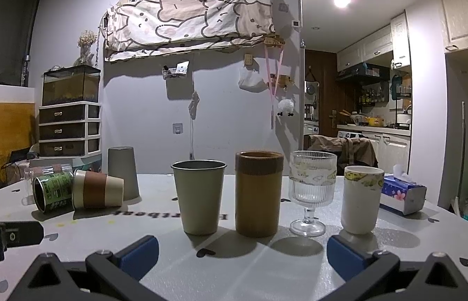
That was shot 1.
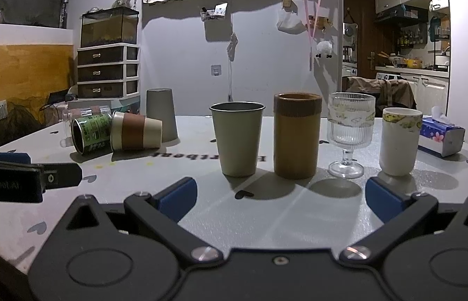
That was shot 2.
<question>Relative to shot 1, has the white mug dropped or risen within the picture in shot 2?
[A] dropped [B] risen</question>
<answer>[B]</answer>
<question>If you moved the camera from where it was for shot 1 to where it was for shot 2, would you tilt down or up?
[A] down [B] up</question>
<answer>[A]</answer>
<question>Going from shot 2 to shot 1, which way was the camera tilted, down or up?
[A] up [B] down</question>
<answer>[A]</answer>
